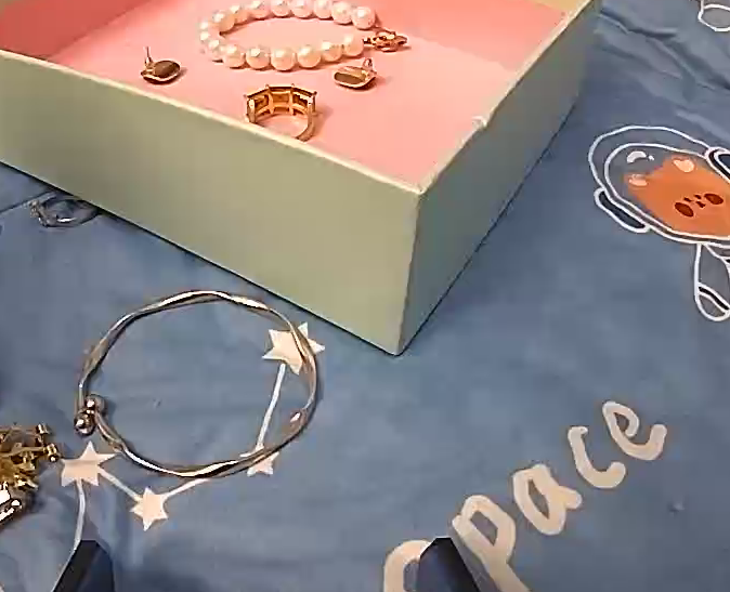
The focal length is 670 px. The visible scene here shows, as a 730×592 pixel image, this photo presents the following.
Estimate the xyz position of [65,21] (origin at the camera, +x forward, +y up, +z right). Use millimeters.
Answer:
(247, 122, -122)

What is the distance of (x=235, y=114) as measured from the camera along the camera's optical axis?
0.721 feet

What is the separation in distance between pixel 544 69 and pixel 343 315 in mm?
87

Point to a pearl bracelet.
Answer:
(278, 34)

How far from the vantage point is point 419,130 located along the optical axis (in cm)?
21.7

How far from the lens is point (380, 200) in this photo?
124mm

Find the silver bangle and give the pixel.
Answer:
(198, 382)

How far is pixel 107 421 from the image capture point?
13.9 centimetres

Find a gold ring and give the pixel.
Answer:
[284,104]

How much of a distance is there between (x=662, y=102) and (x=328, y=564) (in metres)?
0.222

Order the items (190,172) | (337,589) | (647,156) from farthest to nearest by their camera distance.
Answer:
1. (647,156)
2. (190,172)
3. (337,589)

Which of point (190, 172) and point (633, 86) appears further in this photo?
point (633, 86)

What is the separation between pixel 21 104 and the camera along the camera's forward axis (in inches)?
6.63

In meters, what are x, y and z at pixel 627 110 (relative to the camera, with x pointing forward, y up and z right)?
(0.238, 0.073, 0.103)

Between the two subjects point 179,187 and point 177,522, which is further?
point 179,187

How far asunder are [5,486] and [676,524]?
0.144 m

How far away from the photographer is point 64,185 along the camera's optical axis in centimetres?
18.7

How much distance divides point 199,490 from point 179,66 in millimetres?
172

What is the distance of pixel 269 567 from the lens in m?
0.119

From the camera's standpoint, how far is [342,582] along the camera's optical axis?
0.386 feet
